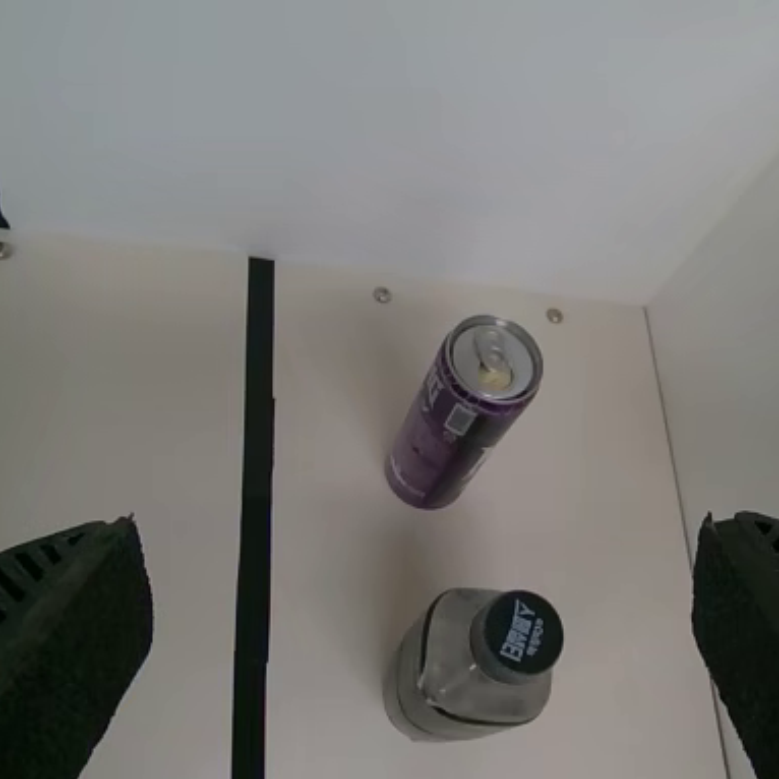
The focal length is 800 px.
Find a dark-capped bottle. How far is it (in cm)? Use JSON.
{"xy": [476, 668], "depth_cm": 36.6}
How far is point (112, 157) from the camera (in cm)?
48.6
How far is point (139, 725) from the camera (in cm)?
44.1
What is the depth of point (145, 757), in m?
0.436
